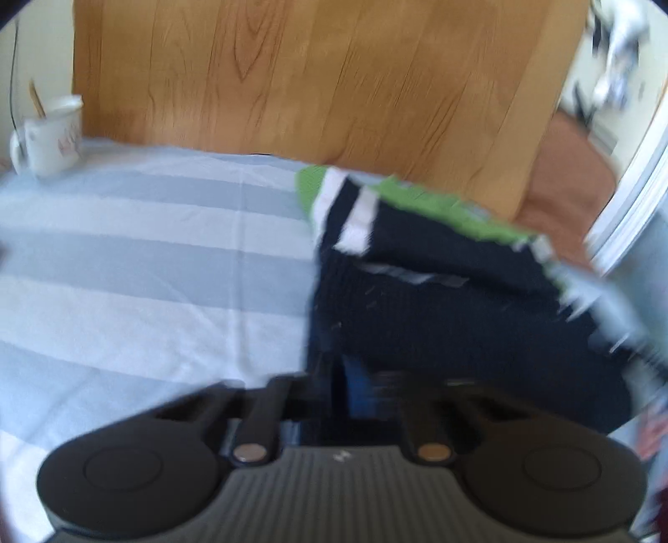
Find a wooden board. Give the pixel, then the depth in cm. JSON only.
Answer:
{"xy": [313, 79], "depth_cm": 35.8}

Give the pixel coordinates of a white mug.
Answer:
[50, 138]

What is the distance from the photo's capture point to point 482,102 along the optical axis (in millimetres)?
393

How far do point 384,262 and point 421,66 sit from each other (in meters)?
0.319

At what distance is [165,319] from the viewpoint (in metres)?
0.187

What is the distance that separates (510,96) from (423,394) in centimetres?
52.1

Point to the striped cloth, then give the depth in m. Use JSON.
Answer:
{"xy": [146, 259], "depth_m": 0.215}

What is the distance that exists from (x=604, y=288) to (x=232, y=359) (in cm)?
70.7

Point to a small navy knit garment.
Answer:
(439, 301)

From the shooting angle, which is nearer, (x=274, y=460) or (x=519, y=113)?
(x=274, y=460)

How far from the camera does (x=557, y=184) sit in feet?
1.641

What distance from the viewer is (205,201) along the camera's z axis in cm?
29.1

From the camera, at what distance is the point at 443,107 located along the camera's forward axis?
15.78 inches

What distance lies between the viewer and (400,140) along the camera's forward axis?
1.430 ft

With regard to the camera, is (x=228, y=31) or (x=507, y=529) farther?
(x=228, y=31)

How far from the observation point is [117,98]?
0.304 metres

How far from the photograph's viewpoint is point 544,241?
1.377 feet

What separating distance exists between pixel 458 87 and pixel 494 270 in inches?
11.74

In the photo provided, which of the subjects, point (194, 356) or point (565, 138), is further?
point (565, 138)

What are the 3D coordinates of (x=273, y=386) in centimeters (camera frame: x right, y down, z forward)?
(-2.1, 3.1, 9.1)

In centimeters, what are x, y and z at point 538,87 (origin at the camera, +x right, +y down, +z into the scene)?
(33.5, -33.8, 36.4)
